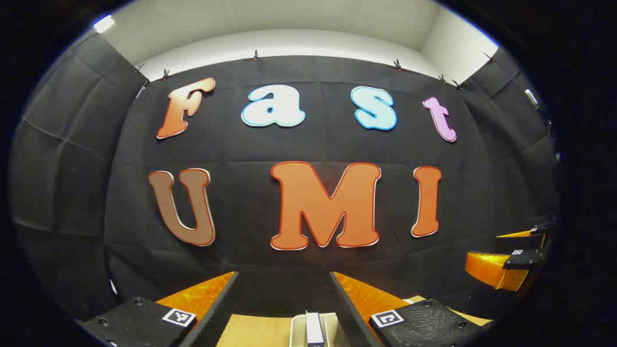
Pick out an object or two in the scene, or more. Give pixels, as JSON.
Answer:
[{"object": "dark-spined book", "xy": [314, 342]}, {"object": "wooden table", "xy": [254, 345]}]

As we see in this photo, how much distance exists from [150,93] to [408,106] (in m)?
1.311

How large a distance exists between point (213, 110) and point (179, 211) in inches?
18.42

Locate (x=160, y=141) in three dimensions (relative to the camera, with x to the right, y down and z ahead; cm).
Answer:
(-60.3, -16.8, 58.0)

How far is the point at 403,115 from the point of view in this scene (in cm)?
68.9

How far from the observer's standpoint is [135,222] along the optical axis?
490 millimetres

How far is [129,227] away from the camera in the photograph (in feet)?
1.542

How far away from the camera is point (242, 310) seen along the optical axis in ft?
1.733

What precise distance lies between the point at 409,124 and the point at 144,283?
142.6 cm

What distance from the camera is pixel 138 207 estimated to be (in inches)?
20.25

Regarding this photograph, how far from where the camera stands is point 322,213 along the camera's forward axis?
23.08 inches

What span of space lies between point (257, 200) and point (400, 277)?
0.634 metres

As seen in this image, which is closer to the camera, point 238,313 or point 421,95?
point 238,313

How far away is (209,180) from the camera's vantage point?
0.566m

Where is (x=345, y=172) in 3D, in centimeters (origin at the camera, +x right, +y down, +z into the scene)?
(12.4, -0.6, 60.3)

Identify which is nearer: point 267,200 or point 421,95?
point 267,200

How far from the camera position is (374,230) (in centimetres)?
58.1
